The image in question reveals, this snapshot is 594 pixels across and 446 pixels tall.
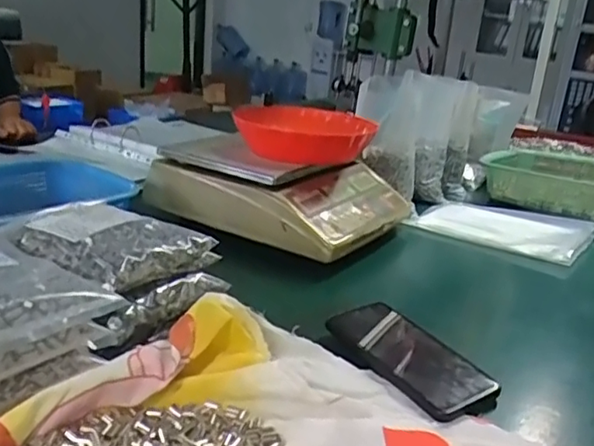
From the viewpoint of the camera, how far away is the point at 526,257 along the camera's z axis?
0.849 metres

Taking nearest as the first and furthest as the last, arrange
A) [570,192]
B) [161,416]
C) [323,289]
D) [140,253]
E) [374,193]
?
[161,416] < [140,253] < [323,289] < [374,193] < [570,192]

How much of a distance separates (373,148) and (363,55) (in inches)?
25.95

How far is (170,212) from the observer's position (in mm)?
844

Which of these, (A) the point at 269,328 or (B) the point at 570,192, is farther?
(B) the point at 570,192

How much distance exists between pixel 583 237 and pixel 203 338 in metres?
0.655

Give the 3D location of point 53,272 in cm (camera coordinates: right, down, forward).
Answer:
(-18.5, 3.7, 44.9)

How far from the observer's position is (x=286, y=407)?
0.465 meters

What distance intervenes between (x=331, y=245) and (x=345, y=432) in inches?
12.09

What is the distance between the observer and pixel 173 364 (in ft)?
1.516

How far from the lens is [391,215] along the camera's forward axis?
34.29 inches

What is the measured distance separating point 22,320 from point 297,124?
1.996ft

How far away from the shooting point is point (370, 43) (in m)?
1.524

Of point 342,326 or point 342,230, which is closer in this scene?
point 342,326

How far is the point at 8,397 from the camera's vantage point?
0.408m

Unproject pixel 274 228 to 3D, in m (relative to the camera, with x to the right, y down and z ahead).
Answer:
(-0.028, 0.007, 0.751)

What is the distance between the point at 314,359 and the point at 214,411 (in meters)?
0.123

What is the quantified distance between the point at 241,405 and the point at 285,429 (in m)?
0.042

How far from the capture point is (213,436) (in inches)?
16.60

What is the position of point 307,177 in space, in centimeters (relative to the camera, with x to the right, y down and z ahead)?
(1.4, -6.0, 78.4)

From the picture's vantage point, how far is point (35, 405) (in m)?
0.404

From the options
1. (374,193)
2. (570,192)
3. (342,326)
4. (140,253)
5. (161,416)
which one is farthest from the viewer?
(570,192)

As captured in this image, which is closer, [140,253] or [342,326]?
[140,253]
